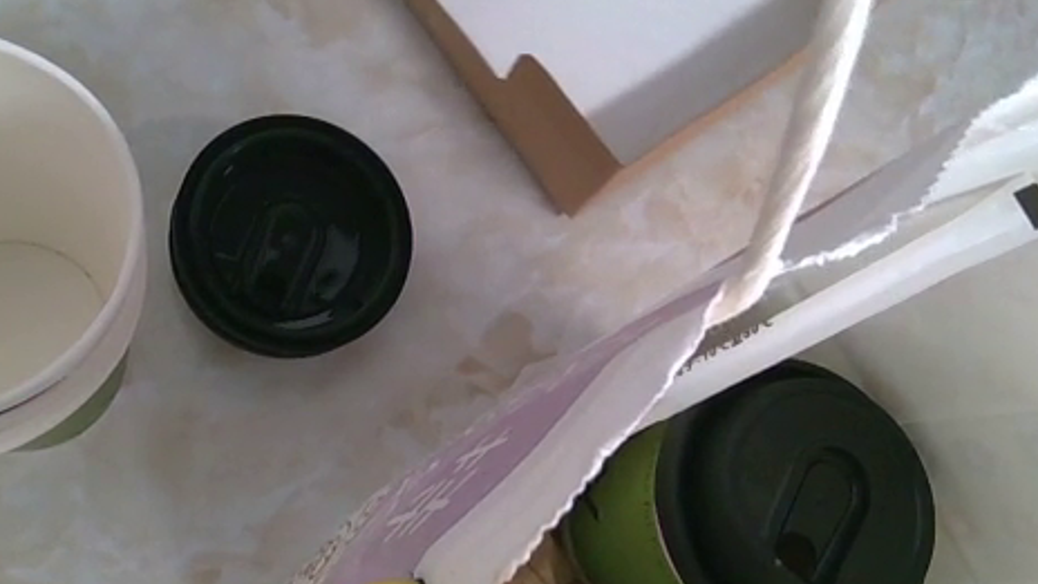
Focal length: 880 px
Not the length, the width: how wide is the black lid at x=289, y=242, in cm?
That'd be about 8.9 centimetres.

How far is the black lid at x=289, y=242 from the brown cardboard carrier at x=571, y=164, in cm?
Approximately 12.3 centimetres.

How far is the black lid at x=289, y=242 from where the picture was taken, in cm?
About 33.9 centimetres.

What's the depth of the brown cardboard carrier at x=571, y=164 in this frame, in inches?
I'd estimate 14.6 inches.

